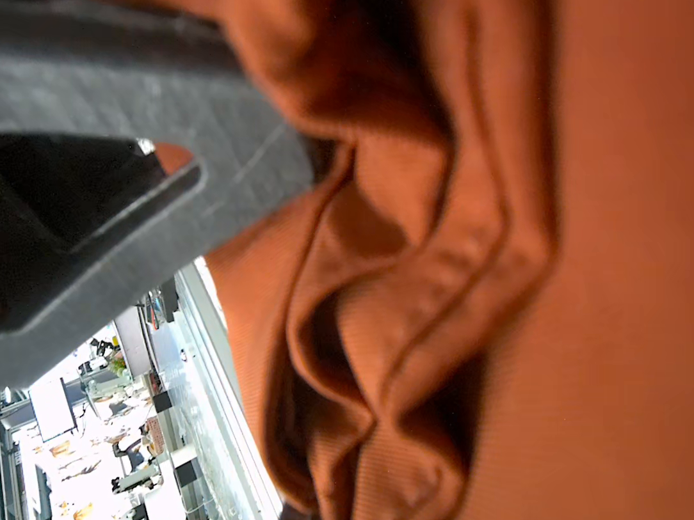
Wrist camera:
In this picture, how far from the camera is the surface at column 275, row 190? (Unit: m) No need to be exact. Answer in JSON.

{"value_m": 0.06}

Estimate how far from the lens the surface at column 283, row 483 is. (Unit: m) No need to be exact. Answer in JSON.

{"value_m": 0.07}

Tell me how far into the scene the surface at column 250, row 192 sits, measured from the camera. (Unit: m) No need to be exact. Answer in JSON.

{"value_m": 0.06}

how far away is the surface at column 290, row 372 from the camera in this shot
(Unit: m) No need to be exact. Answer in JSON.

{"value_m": 0.07}

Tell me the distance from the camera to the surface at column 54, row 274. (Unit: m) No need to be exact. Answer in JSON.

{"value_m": 0.08}

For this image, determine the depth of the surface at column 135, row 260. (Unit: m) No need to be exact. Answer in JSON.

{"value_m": 0.07}

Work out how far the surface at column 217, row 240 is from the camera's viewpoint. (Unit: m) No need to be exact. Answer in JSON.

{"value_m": 0.07}

